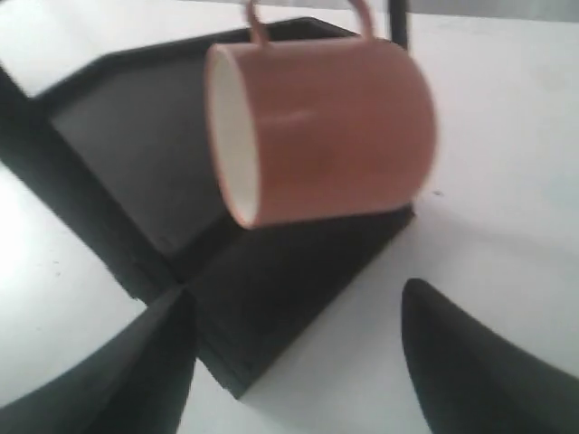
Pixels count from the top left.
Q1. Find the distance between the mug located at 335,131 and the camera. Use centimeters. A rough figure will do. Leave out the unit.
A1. 19

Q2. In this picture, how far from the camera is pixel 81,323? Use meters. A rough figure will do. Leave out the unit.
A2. 0.41

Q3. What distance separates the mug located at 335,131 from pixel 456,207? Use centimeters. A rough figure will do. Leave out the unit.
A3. 29

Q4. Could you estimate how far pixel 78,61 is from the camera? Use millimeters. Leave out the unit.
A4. 727

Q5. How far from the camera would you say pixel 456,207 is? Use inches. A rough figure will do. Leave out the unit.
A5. 17

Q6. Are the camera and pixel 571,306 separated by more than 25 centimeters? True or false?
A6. true

